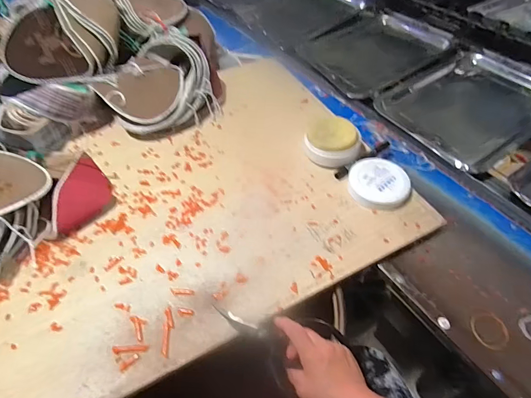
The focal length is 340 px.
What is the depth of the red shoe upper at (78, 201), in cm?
58.7
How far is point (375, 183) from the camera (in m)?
0.58
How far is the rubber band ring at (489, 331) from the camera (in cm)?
46.9
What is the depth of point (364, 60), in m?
0.91
